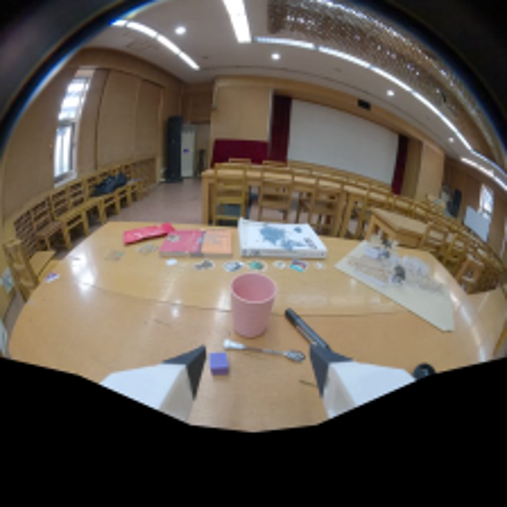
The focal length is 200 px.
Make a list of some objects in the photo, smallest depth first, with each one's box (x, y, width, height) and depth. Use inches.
- purple cube: [208, 353, 21, 23], 10.8 in
- metal spoon: [224, 340, 82, 22], 12.5 in
- black marker: [285, 308, 45, 41], 15.0 in
- pink cup: [231, 274, 45, 63], 15.1 in
- small sticker: [195, 260, 20, 12], 21.4 in
- small sticker: [224, 260, 20, 12], 22.0 in
- small sticker: [247, 260, 20, 12], 22.3 in
- small sticker: [290, 260, 18, 12], 23.1 in
- red book: [158, 229, 46, 29], 23.9 in
- red packet: [122, 222, 52, 22], 24.9 in
- orange book: [201, 229, 32, 27], 25.2 in
- wooden chair: [258, 167, 36, 55], 84.5 in
- wooden chair: [213, 165, 34, 59], 85.4 in
- wooden chair: [297, 177, 47, 58], 99.9 in
- white projector screen: [287, 100, 111, 83], 219.5 in

